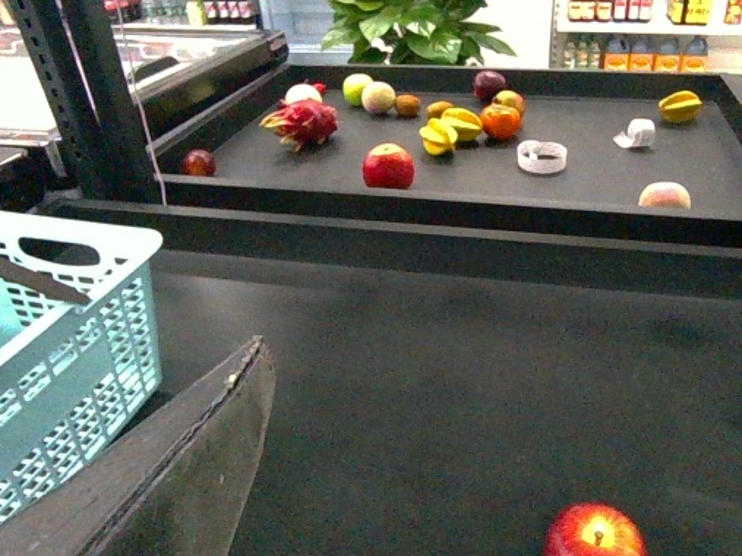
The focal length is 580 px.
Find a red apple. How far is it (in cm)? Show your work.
Pixel: (594, 536)
Edge pixels: (548, 534), (640, 534)
Span in pixels = 640 - 548 = 92 px
Physical span ≈ 7.2 cm
Distance from the camera = focal length · physical span / span in pixels = 580 · 7.2 / 92 = 45.4 cm
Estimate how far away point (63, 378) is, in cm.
49.7
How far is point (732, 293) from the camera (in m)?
0.77
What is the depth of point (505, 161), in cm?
119.6
